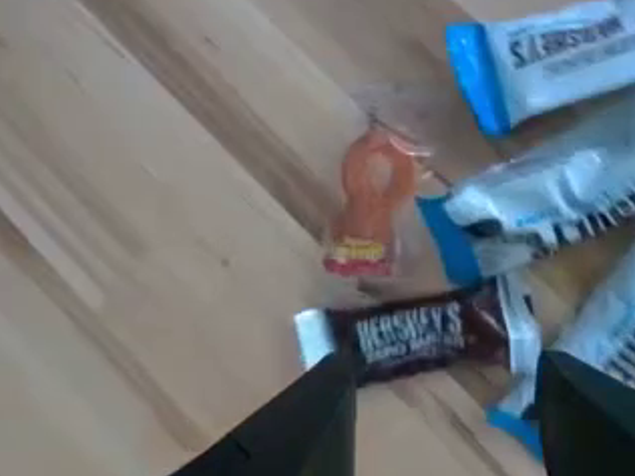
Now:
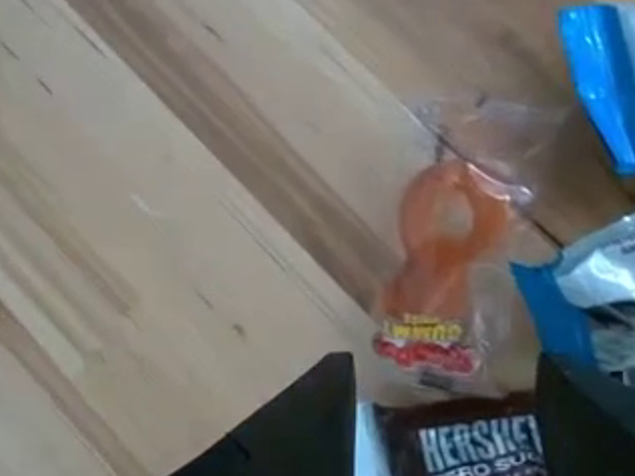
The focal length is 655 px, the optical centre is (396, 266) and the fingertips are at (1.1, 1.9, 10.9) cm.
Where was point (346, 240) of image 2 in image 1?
[303, 189]
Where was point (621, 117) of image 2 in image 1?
[488, 98]
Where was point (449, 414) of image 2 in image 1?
[377, 310]
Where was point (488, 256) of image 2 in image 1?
[402, 195]
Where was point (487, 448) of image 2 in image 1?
[403, 332]
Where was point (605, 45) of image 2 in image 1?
[476, 50]
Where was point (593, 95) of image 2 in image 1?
[469, 83]
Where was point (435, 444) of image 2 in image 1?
[367, 330]
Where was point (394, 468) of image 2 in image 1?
[340, 354]
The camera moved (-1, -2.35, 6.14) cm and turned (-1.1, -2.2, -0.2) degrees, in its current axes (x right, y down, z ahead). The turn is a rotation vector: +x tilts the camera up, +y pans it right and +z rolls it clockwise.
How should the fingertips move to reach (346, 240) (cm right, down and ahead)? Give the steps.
In image 1: (303, 189)
Lens distortion: small
With the camera's turn undone = (303, 189) rotated by (1.1, 2.2, 0.2) degrees = (329, 176)
Parallax in y = 176 − 240 = -64 px
Pixels from centre = 176 − 266 = -90 px
Depth = (focal length × move down − pixels from centre × move ahead) / parallax = (655 × (-2.35) − (-90) × 6.14) / (-64) = (-1539.25 − (-552.6)) / (-64) = -986.65 / (-64) = 15.4 cm
Right of the camera = (x − centre x) × depth / focal length = (346 − 396) × 15.4 / 655 = -1.2 cm
Down from the camera = (y − centre y) × depth / focal length = (240 − 266) × 15.4 / 655 = -0.6 cm
Offset = (right, down, depth) − fingertips = (-1.2, -0.6, 15.4) − (1.1, 1.9, 10.9) = (-2.3, -2.5, 4.5) cm
Between the fingers? no
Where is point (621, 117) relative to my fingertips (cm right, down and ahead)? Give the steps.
In image 1: (488, 98)
Lens distortion: small
With the camera's turn undone = (488, 98) rotated by (1.1, 2.2, 0.2) degrees = (515, 84)
Parallax in x = 515 − 621 = -106 px
Pixels from centre = 515 − 396 = 119 px
Depth = (focal length × move right − pixels from centre × move ahead) / parallax = (655 × (-1) − 119 × 6.14) / (-106) = (-655 − 730.66) / (-106) = -1385.66 / (-106) = 13.1 cm
Right of the camera = (x − centre x) × depth / focal length = (621 − 396) × 13.1 / 655 = 4.5 cm
Down from the camera = (y − centre y) × depth / focal length = (117 − 266) × 13.1 / 655 = -3.0 cm
Offset = (right, down, depth) − fingertips = (4.5, -3.0, 13.1) − (1.1, 1.9, 10.9) = (3.4, -4.9, 2.2) cm
Between the fingers? no
